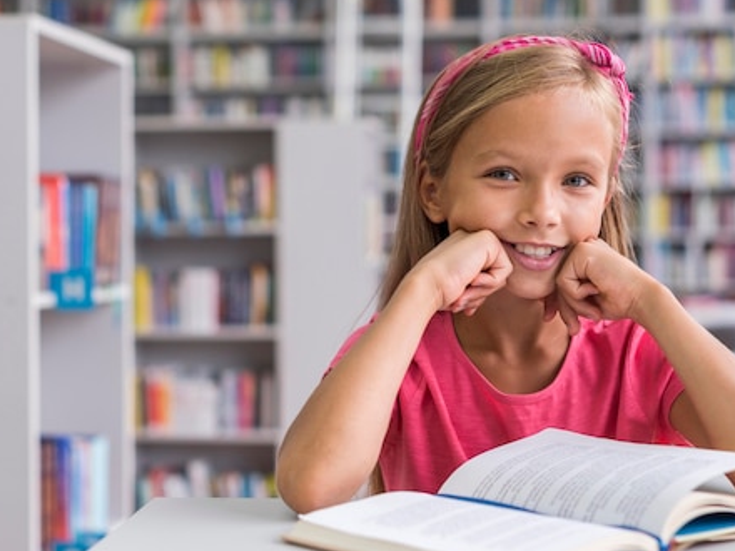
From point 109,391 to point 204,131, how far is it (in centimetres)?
206

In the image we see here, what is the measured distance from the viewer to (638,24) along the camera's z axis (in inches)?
308

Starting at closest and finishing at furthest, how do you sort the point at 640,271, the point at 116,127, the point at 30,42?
the point at 640,271, the point at 30,42, the point at 116,127

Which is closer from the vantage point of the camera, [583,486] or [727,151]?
[583,486]

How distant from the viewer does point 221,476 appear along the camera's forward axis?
4.96 metres

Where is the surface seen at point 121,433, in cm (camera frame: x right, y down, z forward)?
(-60, 38, 321)

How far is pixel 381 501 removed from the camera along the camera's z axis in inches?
39.5

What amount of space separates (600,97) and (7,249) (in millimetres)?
1568

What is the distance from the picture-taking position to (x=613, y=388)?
1364 mm

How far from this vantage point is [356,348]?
47.3 inches

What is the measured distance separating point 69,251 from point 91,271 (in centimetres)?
9

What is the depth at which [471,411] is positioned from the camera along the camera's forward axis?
4.48 ft

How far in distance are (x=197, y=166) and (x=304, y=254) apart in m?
0.74

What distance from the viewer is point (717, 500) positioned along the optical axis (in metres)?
0.94

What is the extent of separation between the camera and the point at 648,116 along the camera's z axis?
26.1ft

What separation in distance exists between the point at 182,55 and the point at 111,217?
490 centimetres

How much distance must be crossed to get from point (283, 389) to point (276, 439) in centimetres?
30

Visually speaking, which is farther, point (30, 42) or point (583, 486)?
point (30, 42)

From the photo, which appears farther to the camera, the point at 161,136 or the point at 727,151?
the point at 727,151

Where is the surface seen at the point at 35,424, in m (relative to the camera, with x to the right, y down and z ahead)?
(-0.66, 0.30, 2.61)

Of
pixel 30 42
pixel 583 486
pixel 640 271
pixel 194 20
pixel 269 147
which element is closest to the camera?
pixel 583 486

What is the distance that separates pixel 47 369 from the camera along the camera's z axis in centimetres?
319

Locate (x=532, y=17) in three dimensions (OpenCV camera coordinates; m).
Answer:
(0.99, -1.55, 7.94)
